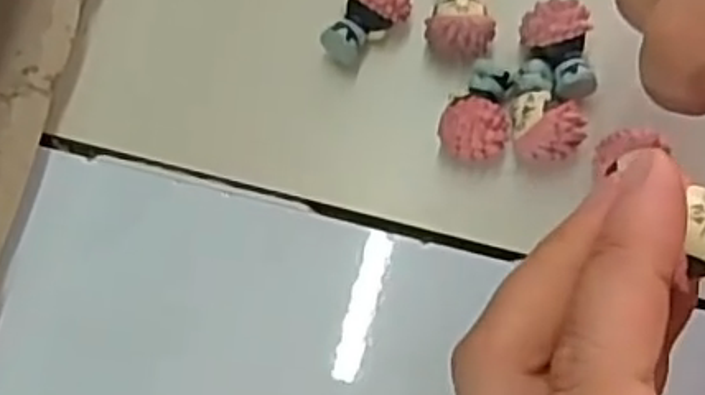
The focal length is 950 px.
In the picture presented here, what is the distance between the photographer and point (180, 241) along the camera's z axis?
0.924 feet

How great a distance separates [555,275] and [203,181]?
144 mm

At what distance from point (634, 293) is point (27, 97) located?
0.19 meters

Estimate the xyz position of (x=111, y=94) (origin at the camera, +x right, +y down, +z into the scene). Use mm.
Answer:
(-75, -32, 295)

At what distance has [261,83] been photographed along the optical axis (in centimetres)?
29.3

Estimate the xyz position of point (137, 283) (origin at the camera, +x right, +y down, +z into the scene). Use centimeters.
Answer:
(-6.4, 2.6, 28.0)

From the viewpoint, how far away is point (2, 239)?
27.2cm

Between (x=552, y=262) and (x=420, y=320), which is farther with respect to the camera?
(x=420, y=320)

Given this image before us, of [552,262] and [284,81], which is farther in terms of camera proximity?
[284,81]

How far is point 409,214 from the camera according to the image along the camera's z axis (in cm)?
27.8

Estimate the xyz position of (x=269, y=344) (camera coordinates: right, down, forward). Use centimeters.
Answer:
(-2.4, 4.2, 27.2)

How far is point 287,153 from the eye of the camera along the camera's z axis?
285 millimetres

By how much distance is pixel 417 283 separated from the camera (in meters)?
0.27

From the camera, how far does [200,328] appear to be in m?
0.28

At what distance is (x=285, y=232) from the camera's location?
0.28 m

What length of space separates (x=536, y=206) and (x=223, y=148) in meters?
0.10

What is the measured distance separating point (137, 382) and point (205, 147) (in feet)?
0.24

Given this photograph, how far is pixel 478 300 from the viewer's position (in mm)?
269

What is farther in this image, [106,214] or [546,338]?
[106,214]

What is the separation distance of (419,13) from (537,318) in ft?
0.48
